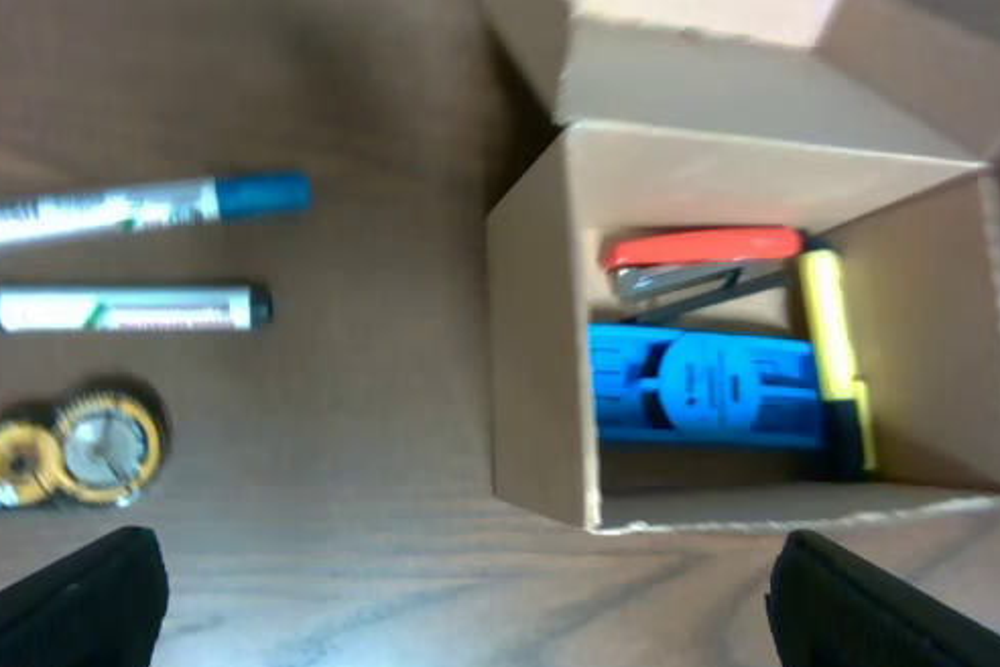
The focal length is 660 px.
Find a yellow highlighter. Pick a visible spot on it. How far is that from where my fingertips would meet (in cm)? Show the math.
Where the fingertips would meet: at (455, 566), depth ≈ 9.5 cm
Yellow highlighter: at (852, 446), depth ≈ 31.0 cm
Forward = object depth - fingertip depth = 31.0 - 9.5 = 21.5 cm
Right of the fingertips ≈ 18.5 cm
Down from the fingertips ≈ 2.0 cm
Total distance = √(forward² + right² + down²) = √(21.5² + 18.5² + 2.0²) = 28.4 cm
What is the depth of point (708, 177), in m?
0.27
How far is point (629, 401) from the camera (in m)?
0.30
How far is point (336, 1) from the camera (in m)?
0.32
